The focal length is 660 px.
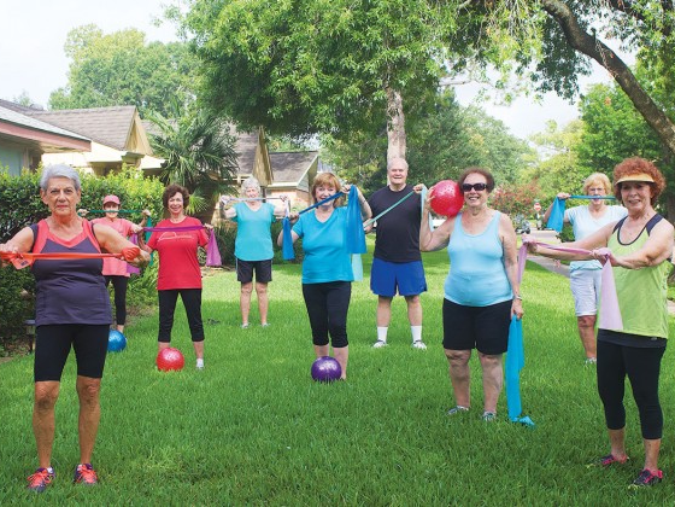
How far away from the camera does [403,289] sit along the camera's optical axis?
26.9ft

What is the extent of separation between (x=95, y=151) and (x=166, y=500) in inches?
721

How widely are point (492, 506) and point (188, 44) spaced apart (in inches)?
928

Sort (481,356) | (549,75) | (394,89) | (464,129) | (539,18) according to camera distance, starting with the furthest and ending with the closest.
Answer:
1. (464,129)
2. (549,75)
3. (394,89)
4. (539,18)
5. (481,356)

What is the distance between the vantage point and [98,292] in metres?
4.02

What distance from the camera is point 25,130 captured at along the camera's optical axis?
1284 centimetres

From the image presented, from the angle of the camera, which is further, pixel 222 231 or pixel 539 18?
pixel 222 231

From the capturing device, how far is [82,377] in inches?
160

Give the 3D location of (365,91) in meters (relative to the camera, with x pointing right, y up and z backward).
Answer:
(0.78, 4.48, -18.34)

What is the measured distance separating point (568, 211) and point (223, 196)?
18.3 meters

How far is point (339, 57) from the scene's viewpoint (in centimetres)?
1680

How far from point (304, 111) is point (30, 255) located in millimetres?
18917

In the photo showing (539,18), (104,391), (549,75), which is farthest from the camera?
(549,75)

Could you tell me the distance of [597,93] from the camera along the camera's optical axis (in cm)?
4908

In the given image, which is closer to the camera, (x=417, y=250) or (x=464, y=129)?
(x=417, y=250)

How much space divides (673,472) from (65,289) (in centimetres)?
393

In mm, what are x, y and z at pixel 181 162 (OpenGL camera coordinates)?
(-5413, 3156, -22944)

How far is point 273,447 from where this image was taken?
4.67 m

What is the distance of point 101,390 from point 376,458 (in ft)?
10.0

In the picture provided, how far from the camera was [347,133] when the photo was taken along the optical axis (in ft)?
73.1

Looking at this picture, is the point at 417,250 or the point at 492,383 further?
the point at 417,250

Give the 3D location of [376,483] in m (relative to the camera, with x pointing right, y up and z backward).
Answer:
(0.24, -1.38, -3.99)

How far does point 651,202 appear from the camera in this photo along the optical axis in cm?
418
